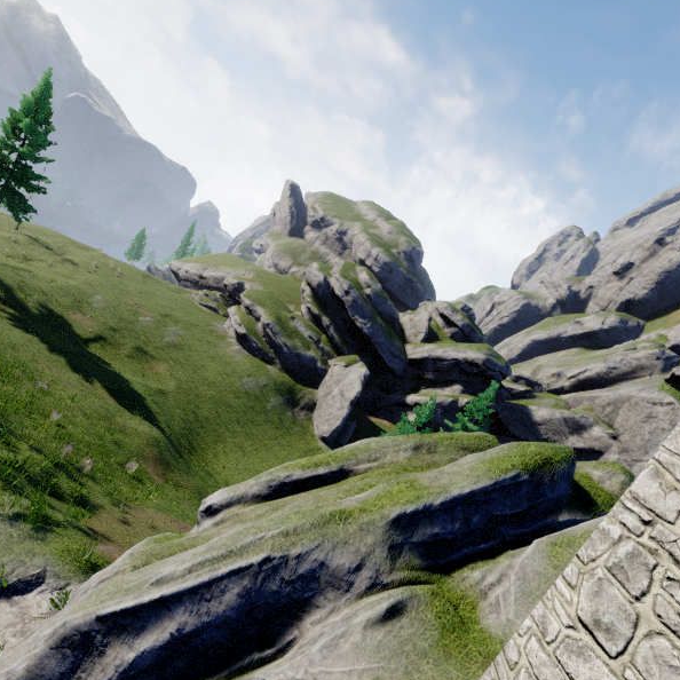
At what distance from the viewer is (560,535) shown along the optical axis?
6141 mm

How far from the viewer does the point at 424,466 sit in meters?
7.99

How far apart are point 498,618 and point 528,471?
2.48 meters

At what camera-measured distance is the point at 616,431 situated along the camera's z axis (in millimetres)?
40561

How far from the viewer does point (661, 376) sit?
50.1 m

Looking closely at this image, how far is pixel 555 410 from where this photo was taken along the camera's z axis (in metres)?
42.7

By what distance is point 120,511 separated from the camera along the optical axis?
14.8 m

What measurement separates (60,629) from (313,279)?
44.9m

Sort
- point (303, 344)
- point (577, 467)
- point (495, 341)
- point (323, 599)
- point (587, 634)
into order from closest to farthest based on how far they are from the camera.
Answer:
point (587, 634) < point (323, 599) < point (577, 467) < point (303, 344) < point (495, 341)

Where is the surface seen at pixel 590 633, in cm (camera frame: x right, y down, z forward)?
(247, 290, 368)

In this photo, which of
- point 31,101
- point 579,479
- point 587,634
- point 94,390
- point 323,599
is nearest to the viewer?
point 587,634

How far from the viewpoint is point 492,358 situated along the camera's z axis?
1633 inches

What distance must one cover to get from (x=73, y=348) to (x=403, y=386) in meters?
34.4

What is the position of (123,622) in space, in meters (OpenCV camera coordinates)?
(-3.28, 4.26, 5.56)

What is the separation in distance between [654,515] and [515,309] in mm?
81949

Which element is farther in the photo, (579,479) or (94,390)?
(94,390)

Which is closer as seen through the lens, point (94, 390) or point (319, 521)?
point (319, 521)

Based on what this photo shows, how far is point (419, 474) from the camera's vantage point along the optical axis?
290 inches

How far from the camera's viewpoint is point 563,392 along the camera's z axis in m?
52.4

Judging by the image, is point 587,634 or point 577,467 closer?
point 587,634

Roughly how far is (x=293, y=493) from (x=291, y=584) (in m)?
2.24

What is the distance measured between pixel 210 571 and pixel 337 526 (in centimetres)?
207

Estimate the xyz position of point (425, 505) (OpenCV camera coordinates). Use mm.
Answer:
(1431, 2781, 6215)
